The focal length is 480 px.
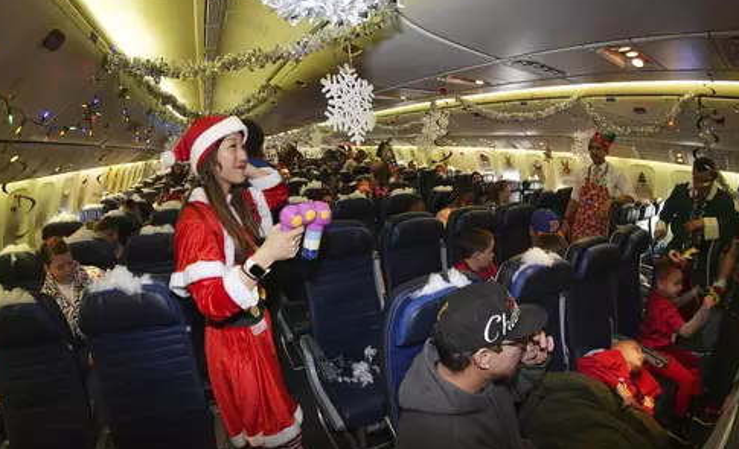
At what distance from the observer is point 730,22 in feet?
10.9

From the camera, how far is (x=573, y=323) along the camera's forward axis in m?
3.22

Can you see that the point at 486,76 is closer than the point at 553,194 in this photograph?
Yes

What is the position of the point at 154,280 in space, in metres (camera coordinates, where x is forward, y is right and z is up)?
(2.86, -1.27, -0.34)

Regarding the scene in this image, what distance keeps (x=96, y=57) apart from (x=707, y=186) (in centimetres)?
670

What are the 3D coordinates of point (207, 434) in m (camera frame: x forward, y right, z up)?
(3.00, -1.02, -1.33)

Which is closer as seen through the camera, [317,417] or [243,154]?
[243,154]

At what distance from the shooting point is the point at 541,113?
927 centimetres

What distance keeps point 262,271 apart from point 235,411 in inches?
37.3

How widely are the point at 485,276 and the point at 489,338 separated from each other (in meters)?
2.18

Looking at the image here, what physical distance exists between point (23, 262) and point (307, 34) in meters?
3.44

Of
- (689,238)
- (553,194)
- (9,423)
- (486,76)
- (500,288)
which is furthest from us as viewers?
(553,194)

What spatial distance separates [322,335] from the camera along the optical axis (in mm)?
3958

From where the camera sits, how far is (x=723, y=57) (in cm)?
424

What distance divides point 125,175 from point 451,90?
15548mm

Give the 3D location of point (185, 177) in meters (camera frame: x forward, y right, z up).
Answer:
(15.04, -5.71, 1.45)

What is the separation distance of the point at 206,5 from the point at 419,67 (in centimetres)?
281

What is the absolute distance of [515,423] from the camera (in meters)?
2.08

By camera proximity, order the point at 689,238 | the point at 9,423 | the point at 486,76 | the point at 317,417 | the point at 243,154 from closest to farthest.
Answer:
1. the point at 243,154
2. the point at 9,423
3. the point at 317,417
4. the point at 689,238
5. the point at 486,76

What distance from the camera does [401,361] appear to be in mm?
2515

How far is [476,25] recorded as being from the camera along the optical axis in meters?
4.31

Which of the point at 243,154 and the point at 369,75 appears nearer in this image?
the point at 243,154

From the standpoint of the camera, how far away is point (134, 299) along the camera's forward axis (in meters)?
2.75
